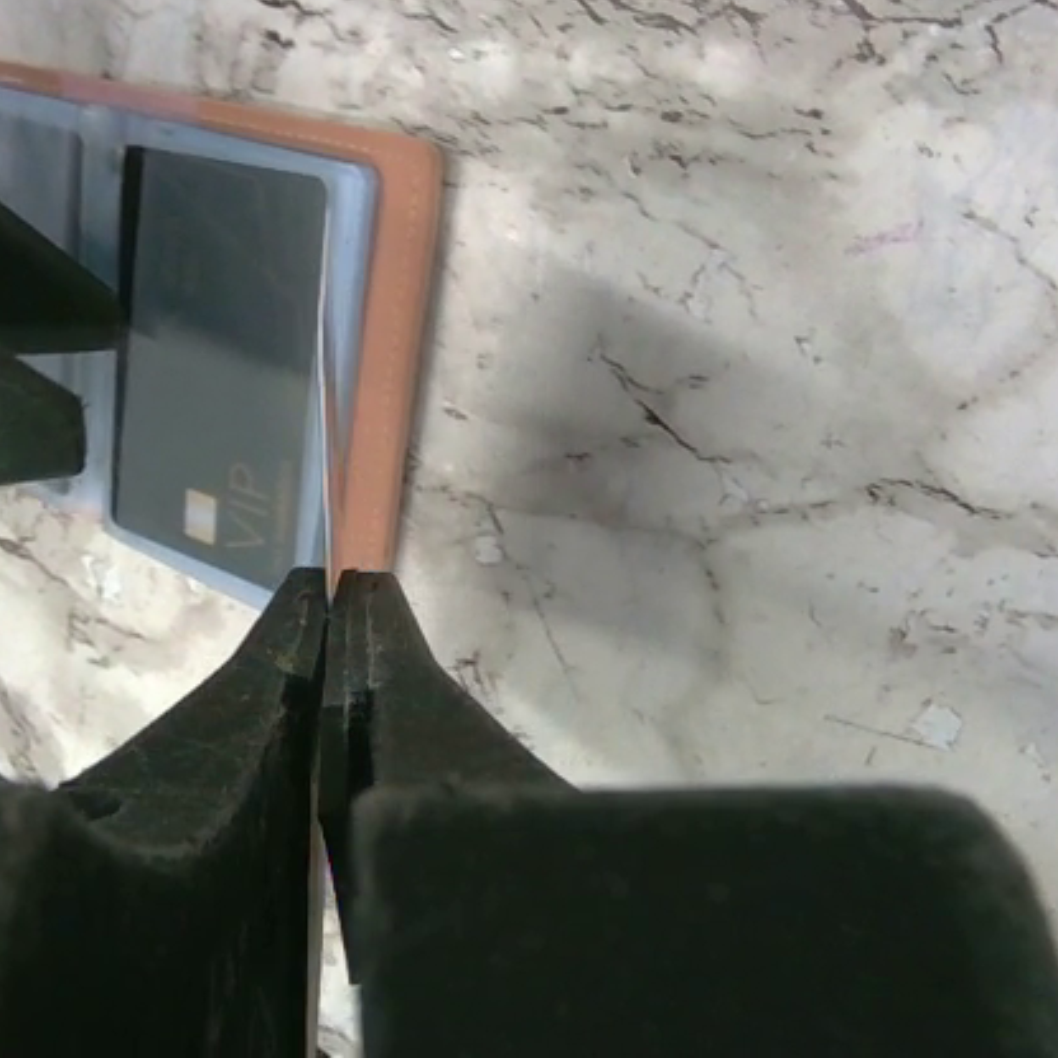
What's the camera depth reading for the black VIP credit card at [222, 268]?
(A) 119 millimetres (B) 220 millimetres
B
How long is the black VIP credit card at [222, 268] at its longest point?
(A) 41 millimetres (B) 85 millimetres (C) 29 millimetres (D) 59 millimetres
B
